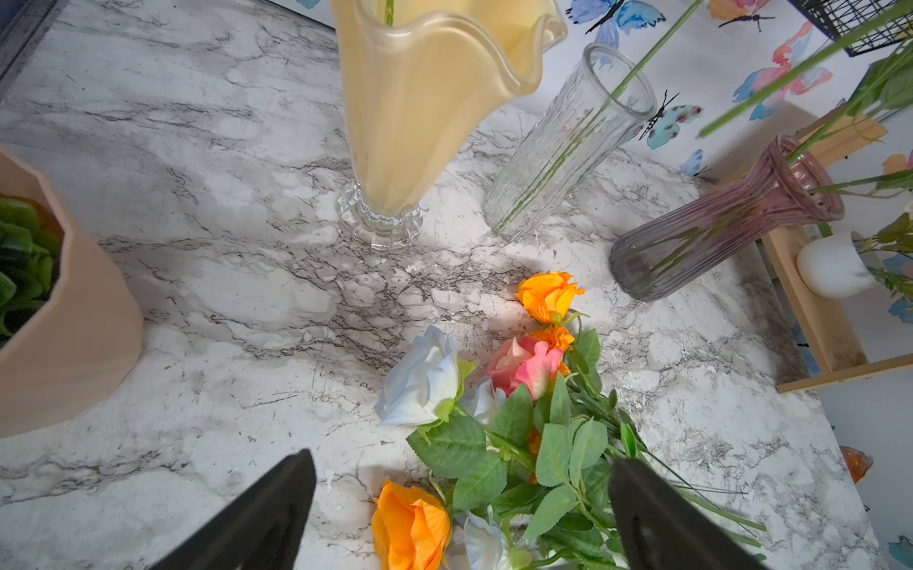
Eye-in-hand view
Query: Putting the orange rose at pixel x=410, y=521 and the purple vase in a lunchbox without changing their sideways order in the image, on which side does the purple vase end up: right or left?
Result: Right.
Query: From the camera's view, is the claim 'the purple vase is not left of the pale blue-white rose at pixel x=423, y=381' mistaken?
Result: No.
Query: Which of the purple vase or the pink rose at pixel x=524, y=363 survives longer if the picture is cropped downward from its top?
Result: The pink rose.
Query: Would the pale blue-white rose at pixel x=423, y=381 need a longer hook than the purple vase to pull it in to the camera?
Result: No.
